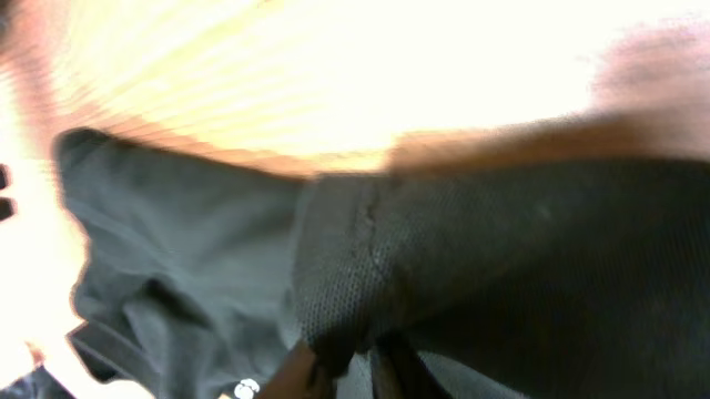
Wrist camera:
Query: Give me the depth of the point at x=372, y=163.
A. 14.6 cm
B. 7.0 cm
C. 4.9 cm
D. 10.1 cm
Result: A
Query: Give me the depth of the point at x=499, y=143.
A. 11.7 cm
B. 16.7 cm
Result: A
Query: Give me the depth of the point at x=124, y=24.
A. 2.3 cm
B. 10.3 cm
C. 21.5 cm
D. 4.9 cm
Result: C
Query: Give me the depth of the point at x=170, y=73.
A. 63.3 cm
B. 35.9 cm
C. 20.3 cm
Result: C
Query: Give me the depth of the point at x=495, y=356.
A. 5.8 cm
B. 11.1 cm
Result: B
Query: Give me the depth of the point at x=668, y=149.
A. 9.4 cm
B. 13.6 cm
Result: A
